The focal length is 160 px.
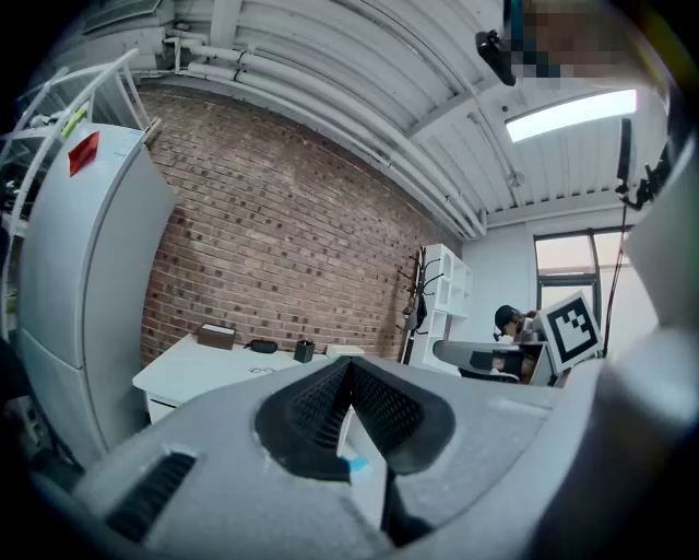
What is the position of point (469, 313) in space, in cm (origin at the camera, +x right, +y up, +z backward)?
(176.6, -54.0, -210.0)

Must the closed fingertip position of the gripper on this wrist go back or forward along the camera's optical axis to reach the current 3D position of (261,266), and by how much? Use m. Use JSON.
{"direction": "forward", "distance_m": 0.876}

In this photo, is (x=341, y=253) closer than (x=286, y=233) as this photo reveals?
No

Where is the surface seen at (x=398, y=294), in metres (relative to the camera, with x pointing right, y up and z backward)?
(0.498, -0.183, -1.648)

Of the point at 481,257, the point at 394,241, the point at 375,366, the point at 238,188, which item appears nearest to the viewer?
the point at 375,366

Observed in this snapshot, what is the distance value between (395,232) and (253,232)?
1.319 meters

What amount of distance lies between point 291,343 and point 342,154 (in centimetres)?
167.0

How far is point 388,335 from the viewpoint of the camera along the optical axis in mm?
1563

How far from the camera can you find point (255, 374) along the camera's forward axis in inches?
24.65

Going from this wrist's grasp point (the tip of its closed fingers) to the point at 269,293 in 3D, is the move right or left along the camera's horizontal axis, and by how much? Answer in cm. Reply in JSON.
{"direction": "left", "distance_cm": 53.1}

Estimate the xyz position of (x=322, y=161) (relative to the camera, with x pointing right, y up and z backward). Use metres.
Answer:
(-0.228, 0.985, -1.228)

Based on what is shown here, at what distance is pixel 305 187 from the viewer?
114.7 centimetres

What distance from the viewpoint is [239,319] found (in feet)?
2.955

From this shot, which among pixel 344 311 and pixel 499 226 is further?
pixel 499 226

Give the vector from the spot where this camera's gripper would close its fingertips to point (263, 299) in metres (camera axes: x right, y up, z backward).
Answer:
(-0.561, -0.090, -0.877)

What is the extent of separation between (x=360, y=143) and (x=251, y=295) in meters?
1.525

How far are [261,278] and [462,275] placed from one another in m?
2.229

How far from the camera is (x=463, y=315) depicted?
6.286 feet

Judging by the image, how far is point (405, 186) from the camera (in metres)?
1.765

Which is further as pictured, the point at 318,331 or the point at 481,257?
the point at 481,257

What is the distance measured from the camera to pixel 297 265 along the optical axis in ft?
3.654

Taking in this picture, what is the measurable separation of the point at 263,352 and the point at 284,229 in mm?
814

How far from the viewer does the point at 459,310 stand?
5.985 ft

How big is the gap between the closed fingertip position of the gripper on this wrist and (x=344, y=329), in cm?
125.0

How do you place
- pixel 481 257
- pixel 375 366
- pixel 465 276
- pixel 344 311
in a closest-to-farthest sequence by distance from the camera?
pixel 375 366 < pixel 344 311 < pixel 465 276 < pixel 481 257

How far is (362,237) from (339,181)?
1.768 feet

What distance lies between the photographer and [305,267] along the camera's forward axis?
1.144 metres
